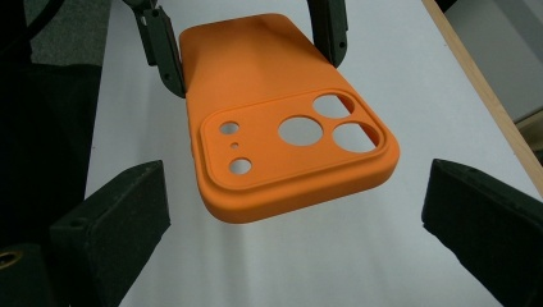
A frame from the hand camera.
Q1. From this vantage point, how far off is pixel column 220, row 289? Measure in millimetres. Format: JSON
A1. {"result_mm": 184}

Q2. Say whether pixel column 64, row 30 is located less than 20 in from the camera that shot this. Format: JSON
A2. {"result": false}

